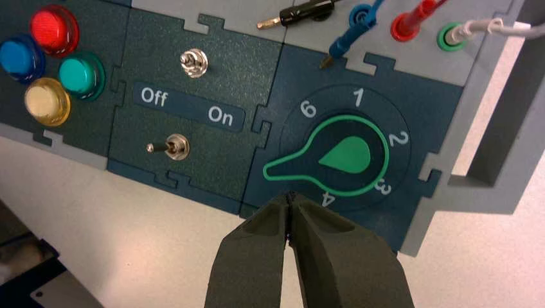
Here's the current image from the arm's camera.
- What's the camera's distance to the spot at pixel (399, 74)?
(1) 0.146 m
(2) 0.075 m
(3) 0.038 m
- (1)
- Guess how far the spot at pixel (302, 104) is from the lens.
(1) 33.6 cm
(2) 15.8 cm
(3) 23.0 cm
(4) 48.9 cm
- (2)
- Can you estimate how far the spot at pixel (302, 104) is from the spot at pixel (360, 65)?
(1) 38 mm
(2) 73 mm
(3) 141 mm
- (1)
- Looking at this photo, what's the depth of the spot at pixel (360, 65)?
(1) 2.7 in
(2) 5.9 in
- (2)
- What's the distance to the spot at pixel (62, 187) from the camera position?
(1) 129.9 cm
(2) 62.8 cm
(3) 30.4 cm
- (3)
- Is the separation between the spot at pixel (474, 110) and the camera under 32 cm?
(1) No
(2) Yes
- (2)
